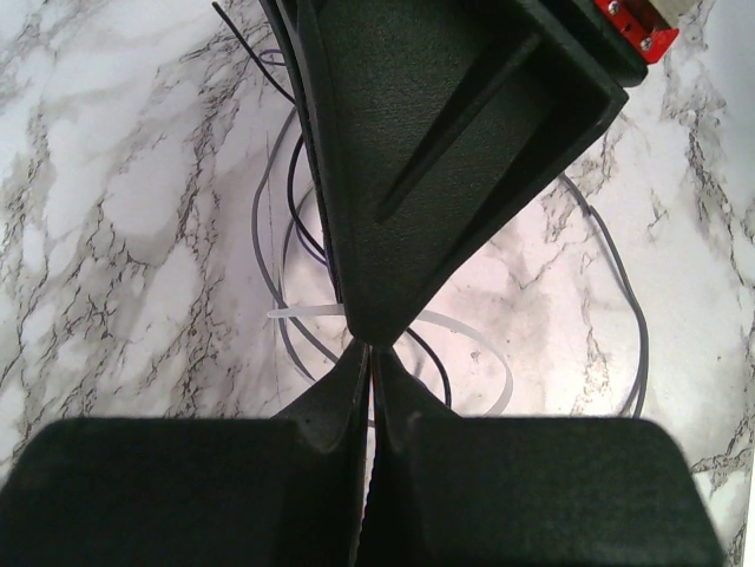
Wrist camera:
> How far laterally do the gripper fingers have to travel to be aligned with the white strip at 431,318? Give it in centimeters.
3.4 right
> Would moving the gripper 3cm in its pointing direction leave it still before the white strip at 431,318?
Yes
